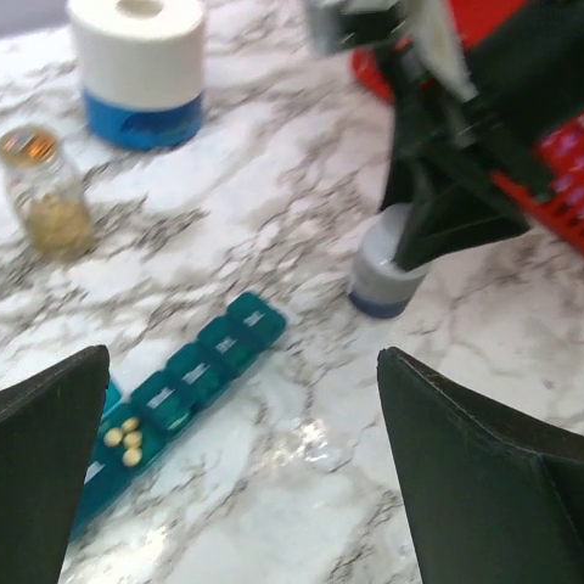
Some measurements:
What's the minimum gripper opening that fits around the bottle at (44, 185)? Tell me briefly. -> I'd estimate 4.9 cm.
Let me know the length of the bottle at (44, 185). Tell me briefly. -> Probably 10.1 cm.
